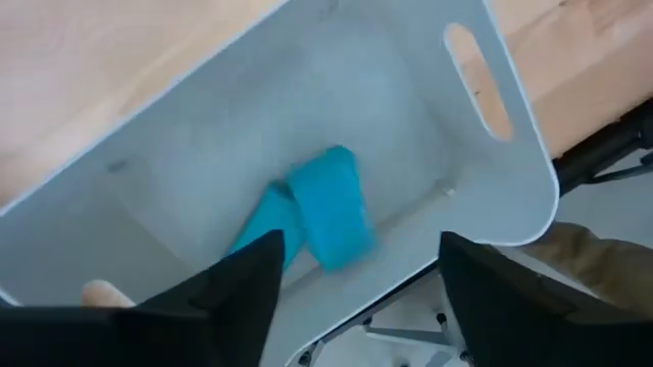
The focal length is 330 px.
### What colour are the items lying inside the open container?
They are turquoise blue.

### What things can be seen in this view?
There is a grey bin with two turquoise items in it, a wooden surface, a fingertip, some black and metal legs below, and the dark gripper jaws.

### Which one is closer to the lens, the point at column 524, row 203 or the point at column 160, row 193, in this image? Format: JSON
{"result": "point at column 524, row 203"}

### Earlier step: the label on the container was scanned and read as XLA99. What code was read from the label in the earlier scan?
XLA99

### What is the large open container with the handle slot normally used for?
It is normally used for holding and carrying things.

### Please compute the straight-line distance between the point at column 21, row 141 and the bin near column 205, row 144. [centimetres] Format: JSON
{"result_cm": 9.4}

